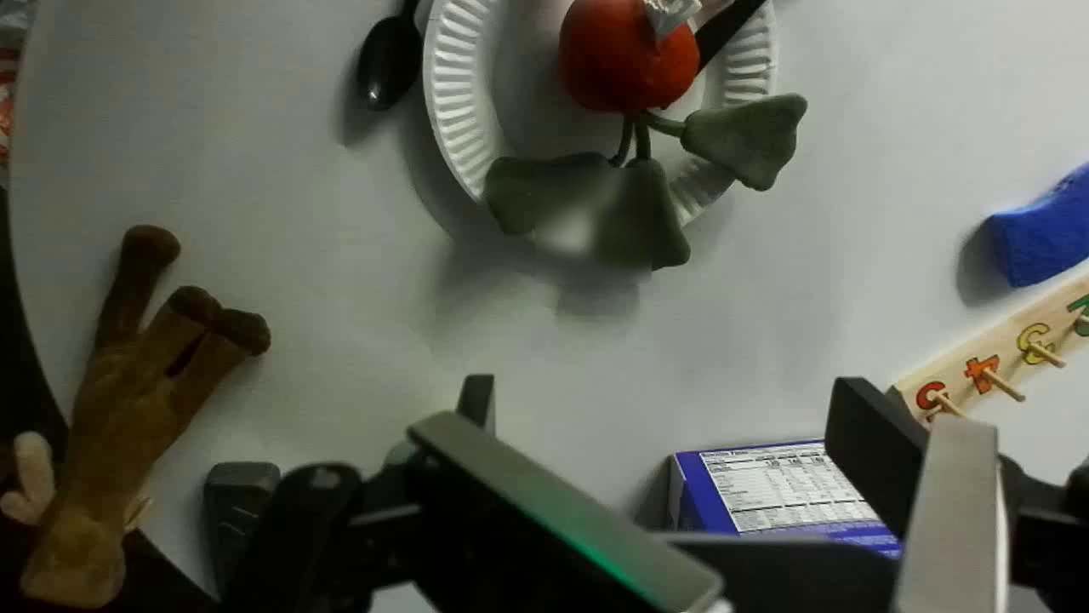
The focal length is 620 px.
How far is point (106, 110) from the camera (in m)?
0.399
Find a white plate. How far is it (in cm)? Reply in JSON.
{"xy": [504, 111], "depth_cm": 41.6}
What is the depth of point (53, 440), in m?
0.500
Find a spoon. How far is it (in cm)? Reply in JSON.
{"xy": [391, 56], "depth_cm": 38.7}
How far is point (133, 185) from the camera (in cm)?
42.1
